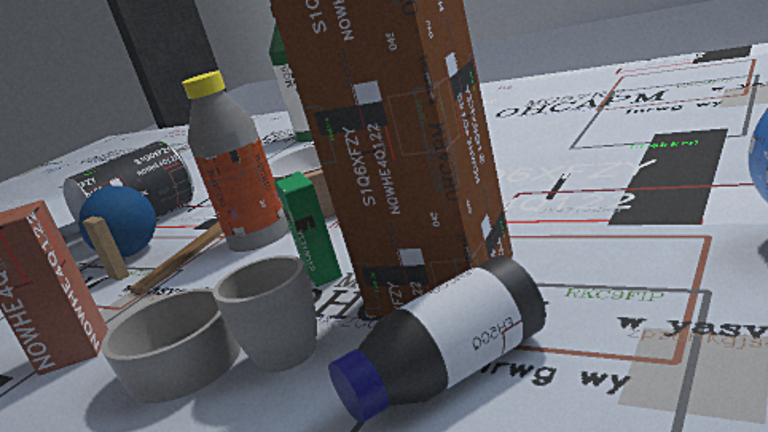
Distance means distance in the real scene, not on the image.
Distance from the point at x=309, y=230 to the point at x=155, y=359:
13.1 cm
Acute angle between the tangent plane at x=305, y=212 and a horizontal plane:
90 degrees
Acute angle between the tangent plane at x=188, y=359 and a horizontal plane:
86 degrees
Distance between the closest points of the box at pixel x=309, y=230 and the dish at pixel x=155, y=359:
6.2 cm
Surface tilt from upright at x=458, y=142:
0 degrees
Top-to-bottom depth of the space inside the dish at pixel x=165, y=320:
2.7 cm
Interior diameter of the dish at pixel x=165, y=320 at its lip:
6.8 cm
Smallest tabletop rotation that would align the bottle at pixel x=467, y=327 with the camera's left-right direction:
31 degrees
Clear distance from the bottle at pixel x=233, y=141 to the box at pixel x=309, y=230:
7.4 cm
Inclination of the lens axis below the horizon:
21 degrees
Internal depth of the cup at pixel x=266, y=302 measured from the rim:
4.9 cm
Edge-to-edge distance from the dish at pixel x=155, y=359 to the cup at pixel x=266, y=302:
0.5 cm
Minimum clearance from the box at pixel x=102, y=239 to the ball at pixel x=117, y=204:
0.9 cm
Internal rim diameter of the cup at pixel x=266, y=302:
4.5 cm
